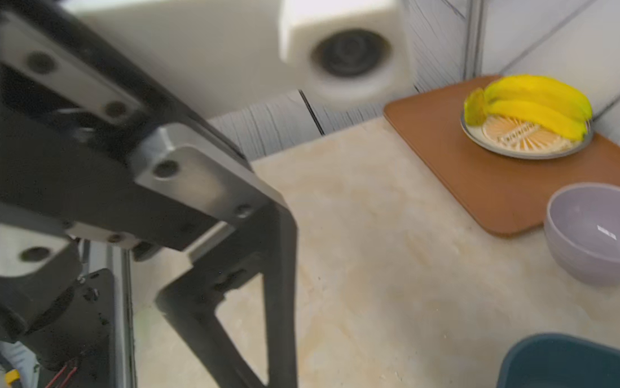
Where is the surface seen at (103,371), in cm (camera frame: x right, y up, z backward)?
(-20.4, -16.8, -40.0)

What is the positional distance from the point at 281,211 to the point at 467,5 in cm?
70.0

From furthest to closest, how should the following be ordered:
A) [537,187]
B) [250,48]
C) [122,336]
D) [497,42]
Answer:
1. [497,42]
2. [537,187]
3. [122,336]
4. [250,48]

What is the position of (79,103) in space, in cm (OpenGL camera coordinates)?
(-5.6, 2.0, -10.6)

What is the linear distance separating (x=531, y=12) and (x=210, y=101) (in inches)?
27.46

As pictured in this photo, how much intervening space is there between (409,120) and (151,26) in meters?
0.609

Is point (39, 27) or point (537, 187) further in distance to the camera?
point (537, 187)

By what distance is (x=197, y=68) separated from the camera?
0.117m

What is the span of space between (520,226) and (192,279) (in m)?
0.415

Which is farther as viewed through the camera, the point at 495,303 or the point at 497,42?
the point at 497,42

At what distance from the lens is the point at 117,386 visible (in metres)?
0.395

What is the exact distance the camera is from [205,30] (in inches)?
4.25

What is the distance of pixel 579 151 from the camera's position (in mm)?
521

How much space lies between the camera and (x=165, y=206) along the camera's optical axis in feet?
0.463

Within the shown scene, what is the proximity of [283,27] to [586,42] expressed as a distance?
2.124ft

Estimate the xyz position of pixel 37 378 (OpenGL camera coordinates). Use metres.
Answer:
(-0.275, -0.178, -0.415)

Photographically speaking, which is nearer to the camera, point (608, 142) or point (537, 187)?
point (537, 187)

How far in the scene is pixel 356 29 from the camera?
0.312 feet

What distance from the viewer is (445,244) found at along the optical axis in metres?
0.447

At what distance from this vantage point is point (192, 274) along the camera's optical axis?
159mm

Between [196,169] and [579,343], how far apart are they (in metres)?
0.315

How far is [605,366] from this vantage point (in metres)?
0.267

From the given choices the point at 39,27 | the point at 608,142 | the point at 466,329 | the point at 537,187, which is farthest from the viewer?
the point at 608,142
